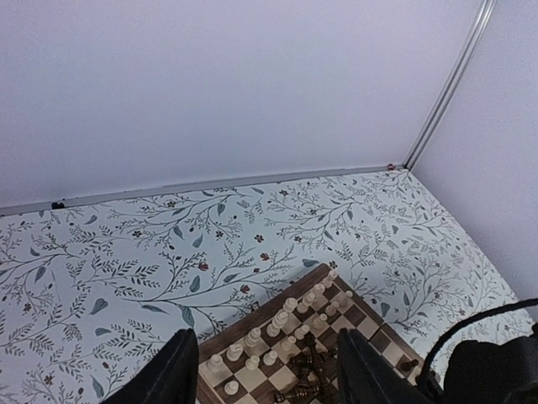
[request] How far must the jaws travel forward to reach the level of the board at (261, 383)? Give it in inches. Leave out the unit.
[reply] 4.4
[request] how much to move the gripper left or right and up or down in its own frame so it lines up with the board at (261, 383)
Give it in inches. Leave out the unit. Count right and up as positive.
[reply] (-0.3, -9.7)
